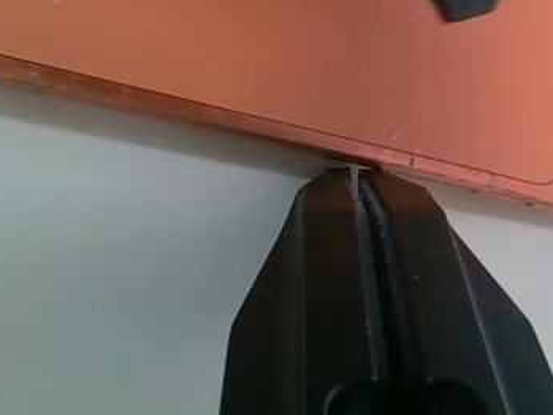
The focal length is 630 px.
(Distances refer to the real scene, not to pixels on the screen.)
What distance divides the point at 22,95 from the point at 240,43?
3.1 centimetres

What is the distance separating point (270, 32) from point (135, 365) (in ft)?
0.164

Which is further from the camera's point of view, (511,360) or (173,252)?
(173,252)

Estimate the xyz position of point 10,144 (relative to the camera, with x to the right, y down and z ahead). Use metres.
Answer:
(-0.037, -0.009, 0.087)

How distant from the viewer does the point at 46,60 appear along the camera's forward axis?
0.076m

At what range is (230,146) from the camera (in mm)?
96

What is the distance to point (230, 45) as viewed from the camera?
3.28 inches

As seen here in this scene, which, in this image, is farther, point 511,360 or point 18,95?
point 18,95

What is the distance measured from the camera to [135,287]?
0.300 ft

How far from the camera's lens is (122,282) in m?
0.091

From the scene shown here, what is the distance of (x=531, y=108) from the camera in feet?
0.340

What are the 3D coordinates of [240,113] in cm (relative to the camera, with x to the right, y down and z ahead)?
(-0.5, -1.3, 8.5)

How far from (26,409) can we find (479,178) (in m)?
0.075

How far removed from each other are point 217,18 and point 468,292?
1.85 inches

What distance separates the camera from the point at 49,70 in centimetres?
7.7

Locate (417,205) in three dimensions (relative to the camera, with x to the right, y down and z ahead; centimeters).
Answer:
(1.8, 0.0, 7.8)

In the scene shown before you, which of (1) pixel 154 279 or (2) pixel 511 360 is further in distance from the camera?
(1) pixel 154 279

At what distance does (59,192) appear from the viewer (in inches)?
3.50

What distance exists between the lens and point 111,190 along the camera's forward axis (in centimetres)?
9.1
